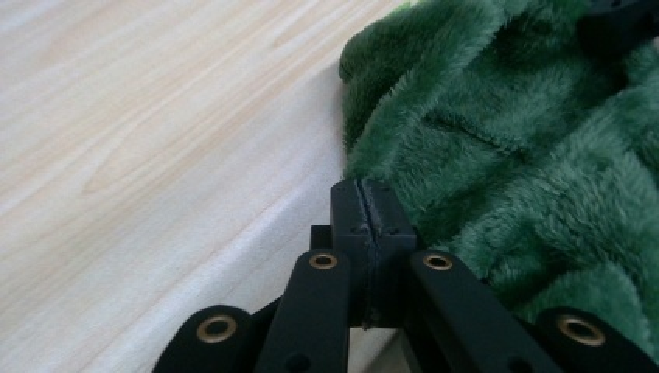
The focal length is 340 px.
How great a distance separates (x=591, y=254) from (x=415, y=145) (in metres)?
0.055

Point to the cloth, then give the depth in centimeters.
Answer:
(527, 140), 10.1 centimeters

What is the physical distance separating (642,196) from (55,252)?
0.632 feet

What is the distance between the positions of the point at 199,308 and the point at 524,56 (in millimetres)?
151

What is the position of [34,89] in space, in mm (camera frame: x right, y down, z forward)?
(-126, -42, 143)

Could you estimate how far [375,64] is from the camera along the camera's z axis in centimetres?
11.9

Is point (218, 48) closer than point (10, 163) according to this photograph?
No

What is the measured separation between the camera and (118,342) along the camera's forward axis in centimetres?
10.5

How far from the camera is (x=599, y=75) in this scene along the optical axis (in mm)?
111

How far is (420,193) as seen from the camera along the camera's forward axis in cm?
10.0

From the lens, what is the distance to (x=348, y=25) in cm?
17.0

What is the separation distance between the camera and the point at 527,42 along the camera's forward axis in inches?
5.07

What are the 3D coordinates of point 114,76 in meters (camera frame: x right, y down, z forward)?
(-0.095, -0.049, 0.148)

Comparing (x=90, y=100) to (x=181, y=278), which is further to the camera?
(x=90, y=100)

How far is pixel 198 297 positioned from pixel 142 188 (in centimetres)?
4.8

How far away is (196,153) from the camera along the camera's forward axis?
135mm

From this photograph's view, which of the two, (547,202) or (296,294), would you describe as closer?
(296,294)

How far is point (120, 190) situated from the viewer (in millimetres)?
126
